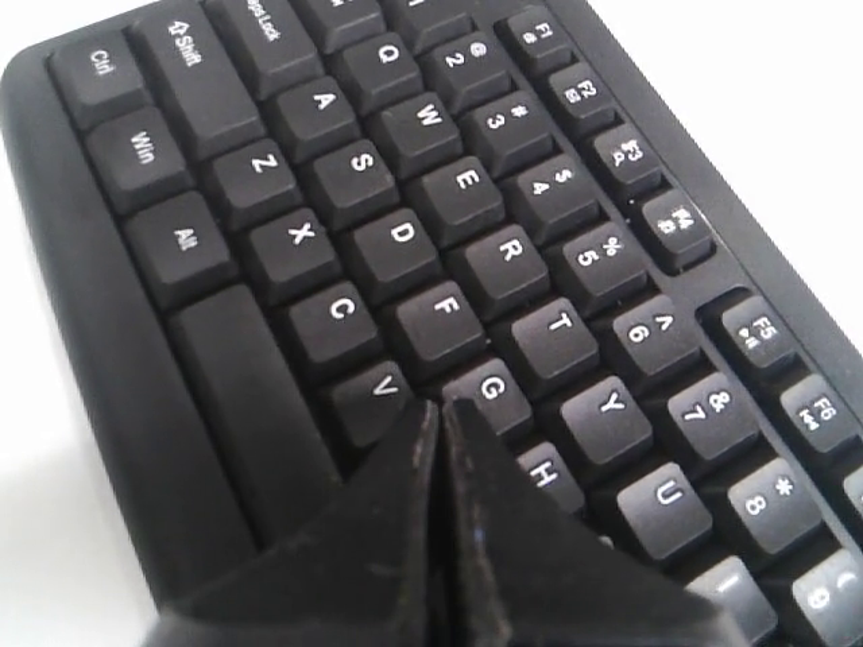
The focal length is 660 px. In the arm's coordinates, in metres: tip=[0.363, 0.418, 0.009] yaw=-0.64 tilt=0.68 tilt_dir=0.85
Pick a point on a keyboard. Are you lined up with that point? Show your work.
Keyboard: at (313, 214)
Going straight down, the gripper lands at: (436, 483)
Error right in the picture: about -0.028 m
Error up in the picture: about 0.055 m
Picture right, in the arm's axes = (cos(yaw), sin(yaw)) = (cos(-0.64), sin(-0.64)) = (0.802, -0.597)
Picture up, in the arm's axes = (-sin(yaw), cos(yaw)) = (0.597, 0.802)
Move = error right * picture right + error up * picture up = -0.028 * (0.802, -0.597) + 0.055 * (0.597, 0.802) = (0.010, 0.061) m
Target = tip + move = (0.363, 0.418) + (0.010, 0.061) = (0.373, 0.479) m
Length of the move = sqrt(0.010^2 + 0.061^2) = 0.062 m
Lined up (within 0.02 m)? 0.062 >= 0.02, so no
